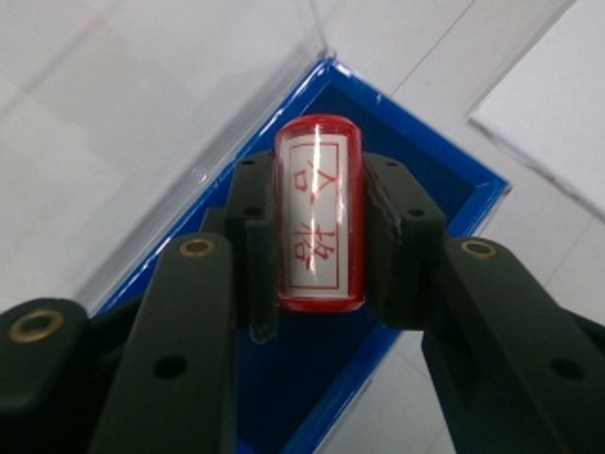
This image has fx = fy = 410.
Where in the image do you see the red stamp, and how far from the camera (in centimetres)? x=318, y=212, 9.8 cm
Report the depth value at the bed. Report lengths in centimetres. No bed in this image
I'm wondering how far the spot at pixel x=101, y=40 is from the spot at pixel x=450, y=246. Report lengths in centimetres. 16.7
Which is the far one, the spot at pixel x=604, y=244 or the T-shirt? Not in view
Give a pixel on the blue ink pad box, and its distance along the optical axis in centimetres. x=416, y=159, 14.9 cm
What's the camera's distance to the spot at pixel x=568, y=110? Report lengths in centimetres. 16.7
